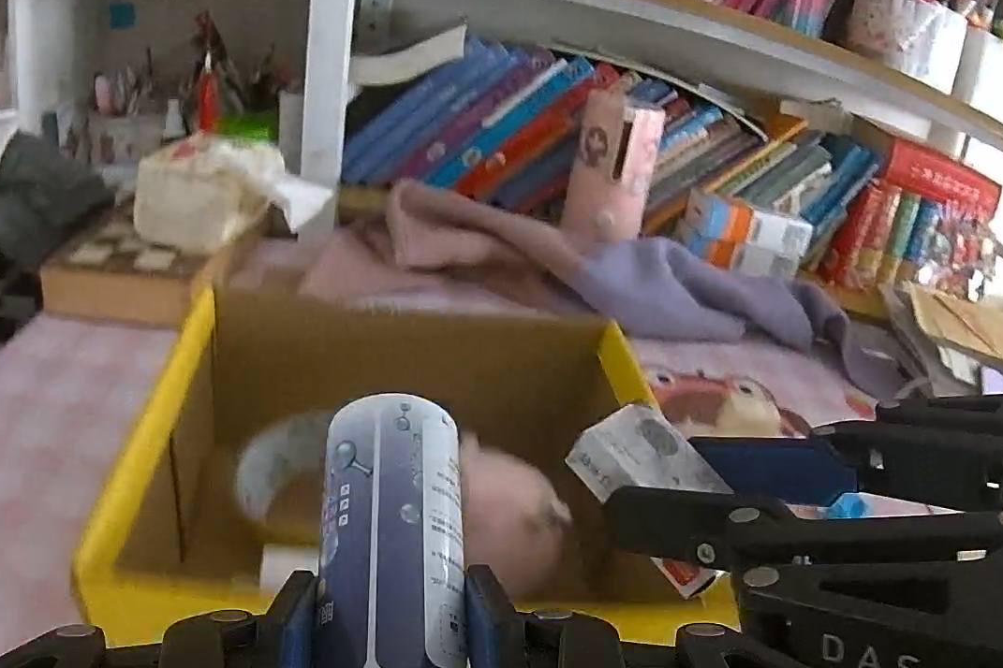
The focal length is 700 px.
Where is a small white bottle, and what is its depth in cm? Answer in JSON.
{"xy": [391, 629], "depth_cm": 12.3}
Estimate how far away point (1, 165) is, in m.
0.61
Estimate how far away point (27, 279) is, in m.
0.69
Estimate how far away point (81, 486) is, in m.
0.39
